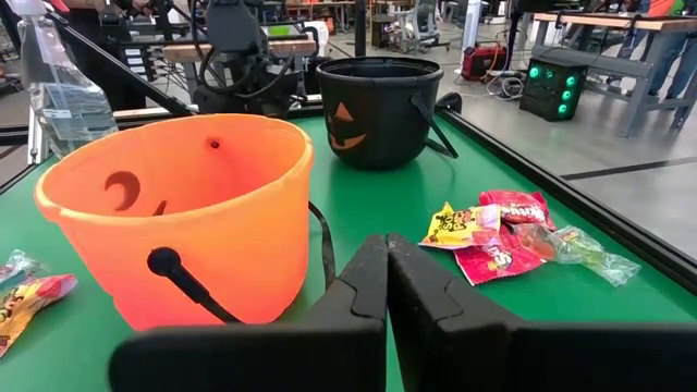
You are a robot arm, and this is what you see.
- With 12 o'clock as straight ahead, which is closer to the direction of the orange bucket at [209, 172] for a viewer in front of the camera looking back at it: 9 o'clock or 3 o'clock?
- 3 o'clock.
- If the red packet at [524, 206] had to be moved to sit on the centre marker, should it go right or left?
- Left.
